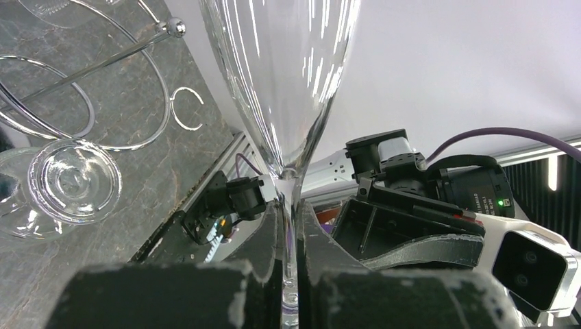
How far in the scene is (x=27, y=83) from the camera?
0.39m

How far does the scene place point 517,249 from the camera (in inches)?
8.14

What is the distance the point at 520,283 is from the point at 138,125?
0.58 meters

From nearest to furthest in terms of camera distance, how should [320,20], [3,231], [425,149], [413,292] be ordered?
[413,292] < [320,20] < [3,231] < [425,149]

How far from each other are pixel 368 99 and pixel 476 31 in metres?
0.28

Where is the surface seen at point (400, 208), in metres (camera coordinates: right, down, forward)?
(0.084, 0.034, 0.237)

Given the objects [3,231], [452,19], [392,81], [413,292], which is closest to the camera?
[413,292]

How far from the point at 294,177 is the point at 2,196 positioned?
6.89 inches

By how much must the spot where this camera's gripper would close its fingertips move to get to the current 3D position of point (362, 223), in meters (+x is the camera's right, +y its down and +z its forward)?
(0.054, 0.026, 0.082)

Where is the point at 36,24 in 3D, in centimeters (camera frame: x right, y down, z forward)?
(-37.0, -20.2, 42.1)

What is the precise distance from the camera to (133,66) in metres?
0.57

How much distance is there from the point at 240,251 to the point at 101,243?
1.478ft

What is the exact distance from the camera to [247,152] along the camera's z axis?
91.7 centimetres

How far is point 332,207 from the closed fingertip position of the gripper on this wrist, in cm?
88.9

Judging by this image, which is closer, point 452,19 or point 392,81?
point 452,19

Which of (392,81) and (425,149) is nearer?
(392,81)

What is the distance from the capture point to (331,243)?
0.09 metres

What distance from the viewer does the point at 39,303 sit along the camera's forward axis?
13.62 inches

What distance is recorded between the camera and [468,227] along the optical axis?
0.21 meters

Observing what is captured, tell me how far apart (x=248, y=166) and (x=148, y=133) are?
36.6cm

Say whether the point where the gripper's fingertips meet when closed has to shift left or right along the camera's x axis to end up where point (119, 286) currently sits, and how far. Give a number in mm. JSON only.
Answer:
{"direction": "left", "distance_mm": 17}

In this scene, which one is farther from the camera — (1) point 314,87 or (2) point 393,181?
(2) point 393,181

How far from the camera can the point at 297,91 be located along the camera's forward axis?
0.340 ft

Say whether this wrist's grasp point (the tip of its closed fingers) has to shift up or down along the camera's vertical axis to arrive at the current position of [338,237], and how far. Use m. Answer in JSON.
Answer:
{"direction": "down", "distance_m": 0.035}

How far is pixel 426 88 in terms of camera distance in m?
0.76

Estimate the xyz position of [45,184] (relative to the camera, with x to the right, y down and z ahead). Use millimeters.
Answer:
(-145, 11, 171)

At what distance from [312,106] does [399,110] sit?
2.499 ft
